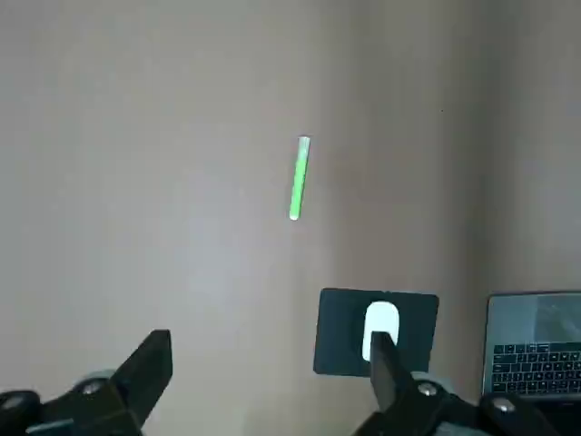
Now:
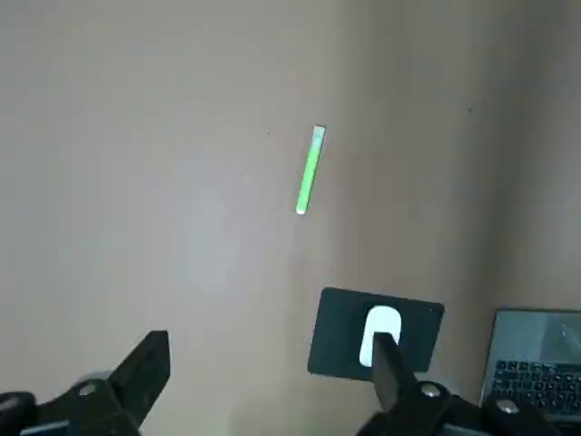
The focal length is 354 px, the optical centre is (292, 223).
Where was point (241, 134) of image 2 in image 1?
[231, 150]
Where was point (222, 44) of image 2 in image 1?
[208, 67]
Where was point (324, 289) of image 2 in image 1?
[323, 290]
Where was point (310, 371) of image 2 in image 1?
[315, 370]
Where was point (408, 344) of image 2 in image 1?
[406, 338]
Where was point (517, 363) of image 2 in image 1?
[514, 346]
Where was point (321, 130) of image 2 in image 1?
[307, 140]
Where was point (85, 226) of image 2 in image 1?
[90, 248]
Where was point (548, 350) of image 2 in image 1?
[542, 330]
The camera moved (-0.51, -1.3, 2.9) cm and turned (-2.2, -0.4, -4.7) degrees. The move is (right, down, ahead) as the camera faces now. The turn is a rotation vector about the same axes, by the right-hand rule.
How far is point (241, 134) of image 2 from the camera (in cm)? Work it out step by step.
Match in image 1: (231, 150)
Lens distortion: small
With the camera's turn undone = (231, 150) rotated by (2.2, 0.4, 4.7) degrees = (240, 131)
Shift in y = 131 - 134 = -3 px, too small to triangulate
Estimated depth: about 53.0 cm
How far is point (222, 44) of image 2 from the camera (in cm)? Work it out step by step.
Match in image 1: (208, 67)
Lens distortion: small
With the camera's turn undone = (208, 67) rotated by (2.2, 0.4, 4.7) degrees = (223, 44)
Shift in x = 223 - 222 = 1 px, too small to triangulate
Estimated depth: about 50.3 cm
